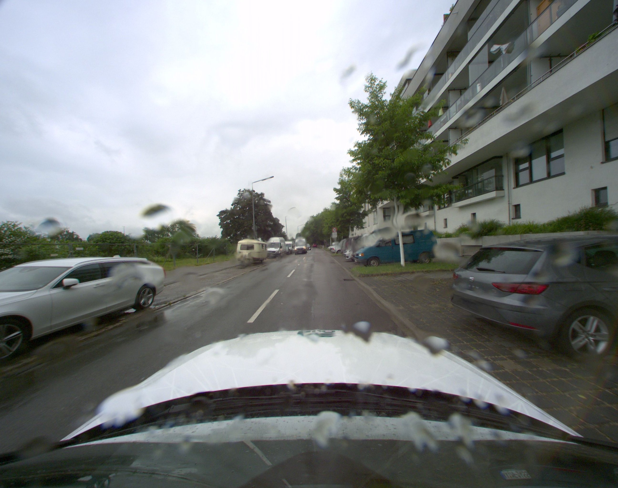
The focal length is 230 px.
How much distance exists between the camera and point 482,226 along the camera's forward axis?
540 inches

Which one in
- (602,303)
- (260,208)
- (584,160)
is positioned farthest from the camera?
(260,208)

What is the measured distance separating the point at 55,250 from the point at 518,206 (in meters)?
30.2

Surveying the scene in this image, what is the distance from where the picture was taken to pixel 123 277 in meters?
5.81

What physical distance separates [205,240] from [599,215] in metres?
40.2

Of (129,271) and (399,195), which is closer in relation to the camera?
(129,271)

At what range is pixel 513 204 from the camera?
47.5 feet

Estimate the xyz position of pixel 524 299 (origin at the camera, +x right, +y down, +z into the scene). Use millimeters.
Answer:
(2614, 692, 2861)

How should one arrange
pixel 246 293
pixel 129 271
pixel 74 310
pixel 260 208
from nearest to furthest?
pixel 74 310
pixel 129 271
pixel 246 293
pixel 260 208

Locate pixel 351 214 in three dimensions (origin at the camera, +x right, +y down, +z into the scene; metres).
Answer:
(4.91, -3.58, 30.07)

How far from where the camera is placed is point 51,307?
162 inches

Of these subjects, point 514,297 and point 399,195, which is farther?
point 399,195

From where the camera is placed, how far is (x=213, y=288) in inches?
371

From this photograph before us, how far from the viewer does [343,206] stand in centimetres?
2788

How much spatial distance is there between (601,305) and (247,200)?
64.8 meters

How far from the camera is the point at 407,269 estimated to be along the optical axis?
10.5 m

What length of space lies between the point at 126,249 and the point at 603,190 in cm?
3283

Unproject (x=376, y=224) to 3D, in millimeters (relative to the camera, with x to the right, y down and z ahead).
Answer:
(10263, -2942, 37357)

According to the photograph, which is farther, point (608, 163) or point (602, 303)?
point (608, 163)

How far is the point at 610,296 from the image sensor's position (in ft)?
9.02

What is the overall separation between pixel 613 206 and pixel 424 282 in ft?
31.0

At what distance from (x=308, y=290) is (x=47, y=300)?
5.67m

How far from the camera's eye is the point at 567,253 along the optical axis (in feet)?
9.45
